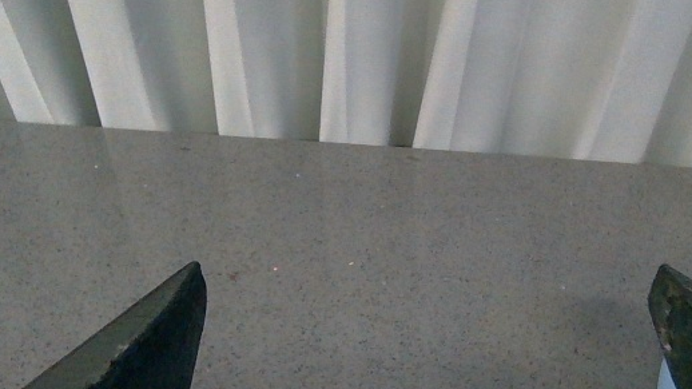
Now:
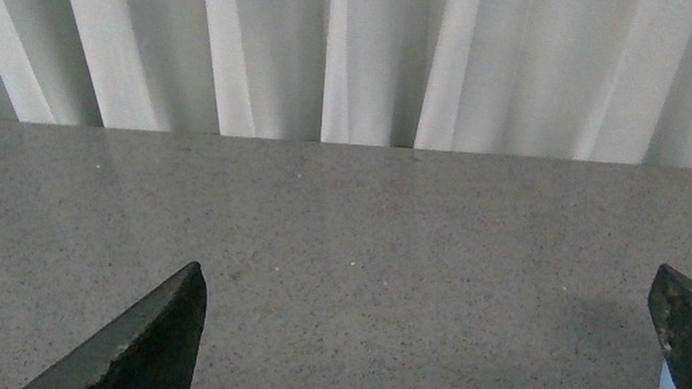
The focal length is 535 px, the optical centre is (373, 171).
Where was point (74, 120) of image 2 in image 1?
[72, 121]
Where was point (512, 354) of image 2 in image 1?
[511, 354]
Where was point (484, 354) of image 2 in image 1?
[483, 354]
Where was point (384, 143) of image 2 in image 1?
[382, 143]
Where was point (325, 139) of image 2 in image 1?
[323, 139]
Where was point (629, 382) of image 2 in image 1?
[628, 382]
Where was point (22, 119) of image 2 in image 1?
[19, 119]
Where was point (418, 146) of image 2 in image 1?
[417, 145]
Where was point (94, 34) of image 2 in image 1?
[92, 34]
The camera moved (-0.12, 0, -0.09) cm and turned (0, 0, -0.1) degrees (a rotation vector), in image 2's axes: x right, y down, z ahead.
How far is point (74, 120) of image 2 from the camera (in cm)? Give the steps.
Same point in image 1: (72, 121)
Lens distortion: small
With the camera's turn undone = (72, 121) rotated by (0, 0, 0.1) degrees = (72, 120)
Parallax in x = 72 - 74 = -2 px, too small to triangulate
Depth by eye: about 72.3 cm
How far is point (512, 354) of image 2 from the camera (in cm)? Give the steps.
Same point in image 1: (511, 354)
Lens distortion: small
With the camera's turn undone = (511, 354) rotated by (0, 0, 0.1) degrees = (511, 354)
Parallax in x = 511 - 512 = -1 px, too small to triangulate
Depth by eye: about 41.1 cm
